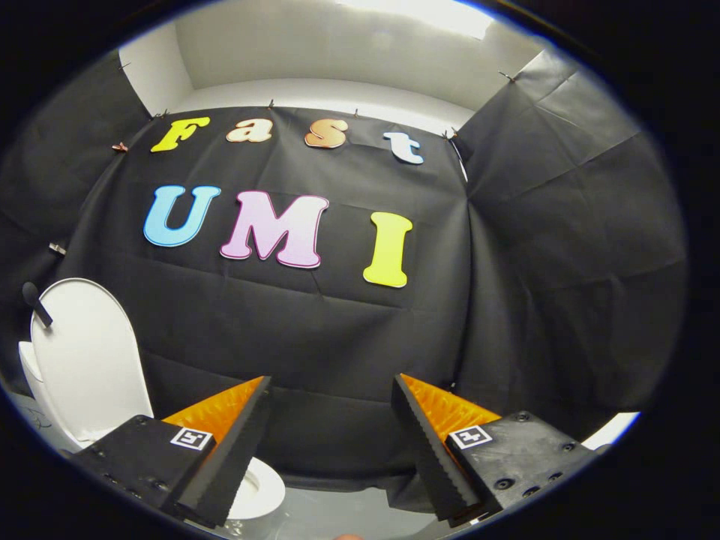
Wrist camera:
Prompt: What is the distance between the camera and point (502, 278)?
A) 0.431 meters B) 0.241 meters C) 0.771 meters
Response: C)

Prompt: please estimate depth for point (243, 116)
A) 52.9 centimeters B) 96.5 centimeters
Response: B)

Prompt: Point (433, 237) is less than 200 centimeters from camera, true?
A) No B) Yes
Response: B)

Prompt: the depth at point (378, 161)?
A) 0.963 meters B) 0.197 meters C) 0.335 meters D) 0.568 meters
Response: A)

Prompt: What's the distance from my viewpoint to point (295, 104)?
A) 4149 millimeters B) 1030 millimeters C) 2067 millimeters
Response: B)

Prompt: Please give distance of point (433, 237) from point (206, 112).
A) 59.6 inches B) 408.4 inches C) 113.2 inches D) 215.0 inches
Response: A)

